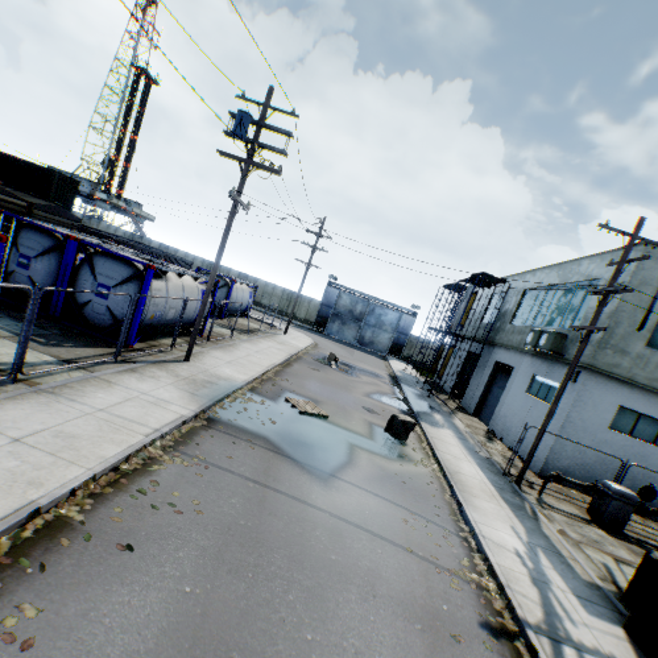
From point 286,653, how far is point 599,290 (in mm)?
15303

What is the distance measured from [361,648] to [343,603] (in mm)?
772

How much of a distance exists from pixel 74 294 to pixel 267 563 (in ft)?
41.5

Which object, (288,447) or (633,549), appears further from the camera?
(633,549)

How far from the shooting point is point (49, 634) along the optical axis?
395 cm

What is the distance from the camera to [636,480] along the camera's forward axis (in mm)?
17159

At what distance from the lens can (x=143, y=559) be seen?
5415 millimetres

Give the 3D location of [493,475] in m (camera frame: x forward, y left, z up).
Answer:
(15.42, -6.06, -5.48)

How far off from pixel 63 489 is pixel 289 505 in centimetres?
410

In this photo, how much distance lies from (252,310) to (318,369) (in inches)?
984

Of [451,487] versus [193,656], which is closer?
[193,656]

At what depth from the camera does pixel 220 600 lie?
5210 mm

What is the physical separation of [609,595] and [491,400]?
1812 centimetres

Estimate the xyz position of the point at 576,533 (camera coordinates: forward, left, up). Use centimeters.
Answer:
(1239, -736, -615)

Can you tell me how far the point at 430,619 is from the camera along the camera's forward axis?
6395 mm

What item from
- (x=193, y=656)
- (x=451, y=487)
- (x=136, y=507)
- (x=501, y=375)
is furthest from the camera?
(x=501, y=375)

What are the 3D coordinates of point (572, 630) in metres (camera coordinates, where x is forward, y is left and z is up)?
(7.18, -4.30, -5.36)

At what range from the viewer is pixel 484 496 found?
12.7 metres

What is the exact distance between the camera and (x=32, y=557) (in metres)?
4.80

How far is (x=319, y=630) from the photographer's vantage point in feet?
17.4

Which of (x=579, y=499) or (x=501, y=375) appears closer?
(x=579, y=499)

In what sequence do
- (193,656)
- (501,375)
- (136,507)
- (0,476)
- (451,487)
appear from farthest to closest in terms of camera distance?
(501,375) > (451,487) > (136,507) > (0,476) > (193,656)

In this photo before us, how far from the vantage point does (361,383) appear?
26.3m
